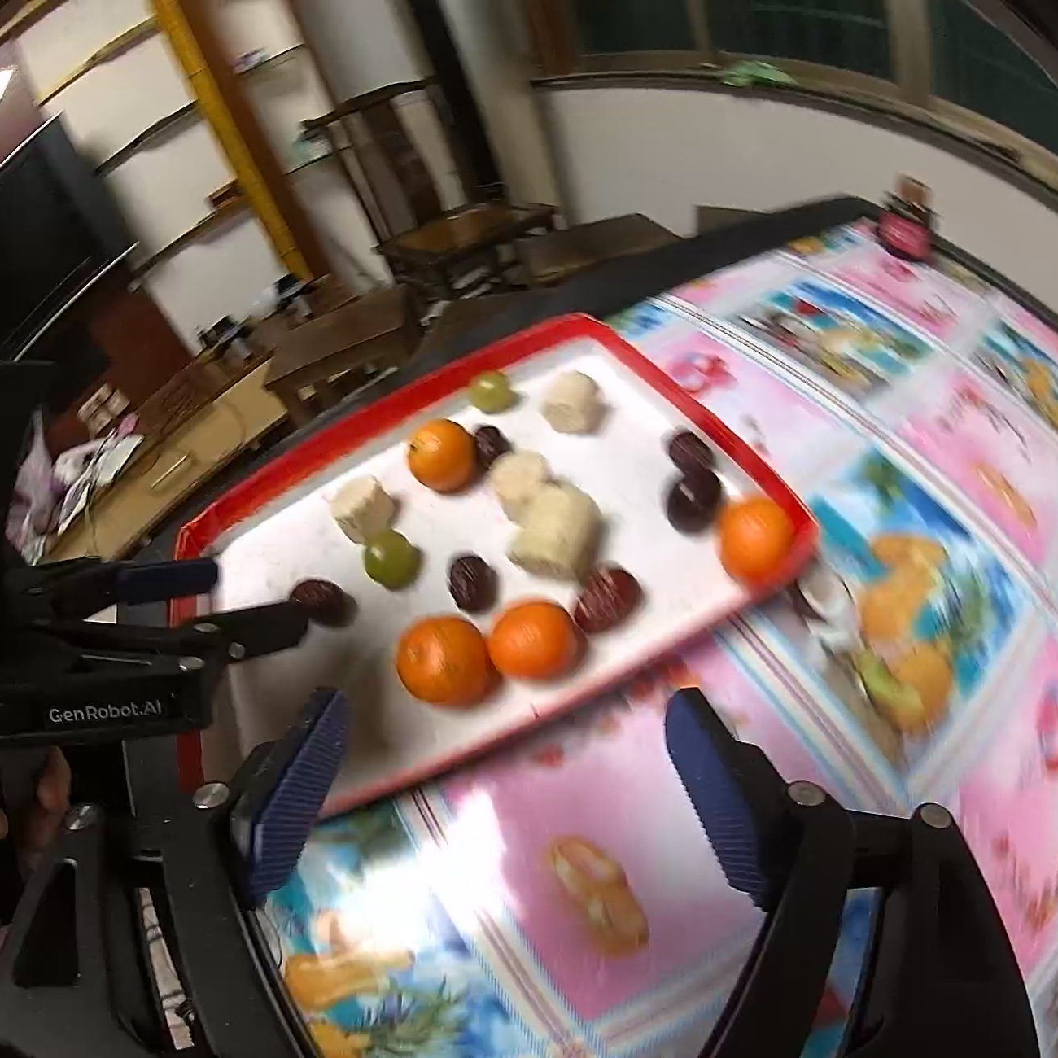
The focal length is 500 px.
Q1. Need depth of the orange at [443, 456] from the camera. Use a full sentence.
A1. The distance between the lens and the orange at [443, 456] is 24.6 cm.

Q2. What's the minimum gripper opening that fits around the orange at [443, 456]? Use a full sentence.
A2. Measured across, the orange at [443, 456] comes to 3.5 cm.

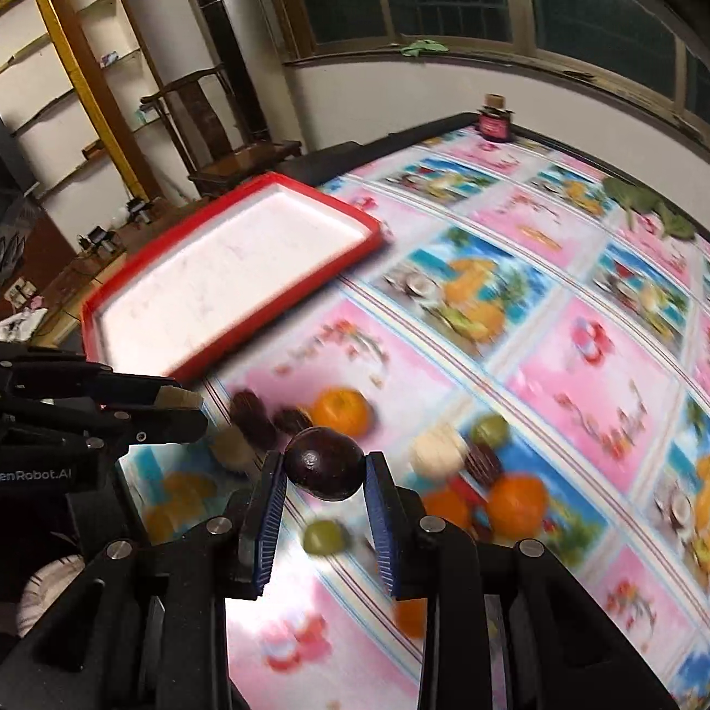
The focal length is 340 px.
Q3. Need depth of the dark purple round fruit at [324, 461] from the camera. Use a full sentence.
A3. The distance between the lens and the dark purple round fruit at [324, 461] is 11.0 cm.

Q4. What's the minimum gripper opening that fits around the dark purple round fruit at [324, 461]? Use a full sentence.
A4. Measured across, the dark purple round fruit at [324, 461] comes to 2.9 cm.

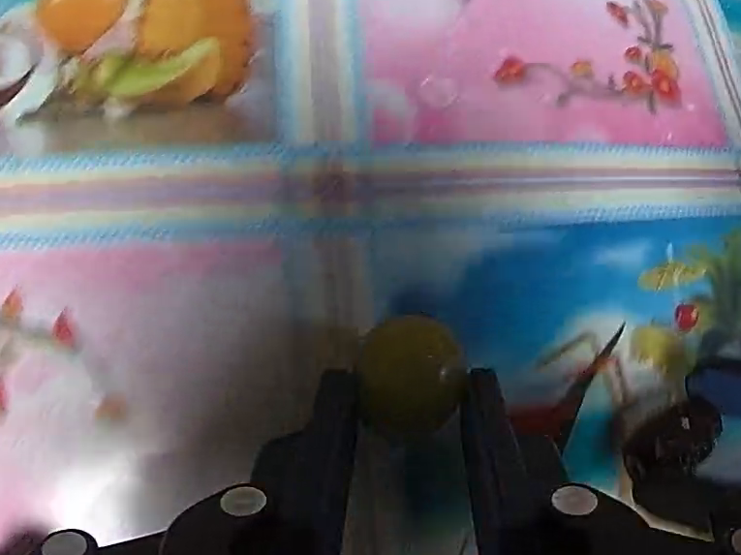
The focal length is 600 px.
Q5. Need depth of the green grape from the camera. Use a full sentence.
A5. The distance between the lens and the green grape is 11.4 cm.

Q6. What's the minimum gripper opening that fits around the green grape? Use a full sentence.
A6. Measured across, the green grape comes to 2.1 cm.

